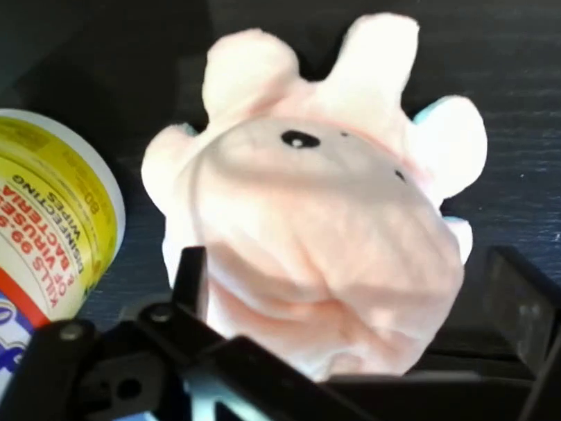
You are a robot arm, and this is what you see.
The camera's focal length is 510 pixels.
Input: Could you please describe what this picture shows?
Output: A pale pink plush toy with stubby limbs and a small dark eye lies on a dark surface beside a yellow tub of disinfecting wipes, with black gripper parts at the bottom edge.
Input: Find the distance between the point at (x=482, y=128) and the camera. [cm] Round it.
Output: Looks like 22 cm.
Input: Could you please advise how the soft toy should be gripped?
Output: Gently, by its soft body.
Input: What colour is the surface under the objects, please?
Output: The surface is black.
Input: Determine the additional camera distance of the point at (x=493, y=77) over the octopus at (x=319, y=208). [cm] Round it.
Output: About 7 cm.
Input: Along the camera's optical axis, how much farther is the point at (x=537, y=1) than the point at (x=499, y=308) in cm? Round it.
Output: 7 cm more distance.
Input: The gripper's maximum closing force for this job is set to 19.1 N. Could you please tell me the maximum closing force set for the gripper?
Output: 19.1 N
